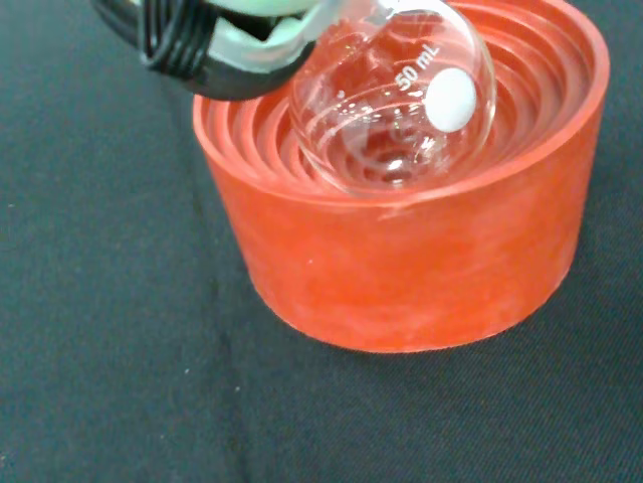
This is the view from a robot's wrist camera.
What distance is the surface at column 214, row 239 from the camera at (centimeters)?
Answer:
18.5 centimeters
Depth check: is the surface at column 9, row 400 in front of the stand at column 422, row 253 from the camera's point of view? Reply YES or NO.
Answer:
NO
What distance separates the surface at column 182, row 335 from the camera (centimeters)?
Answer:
16.1 centimeters
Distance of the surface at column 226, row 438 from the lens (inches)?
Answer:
5.4 inches
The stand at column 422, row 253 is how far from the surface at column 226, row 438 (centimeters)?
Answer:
6.1 centimeters
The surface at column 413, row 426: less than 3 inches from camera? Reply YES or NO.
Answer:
NO
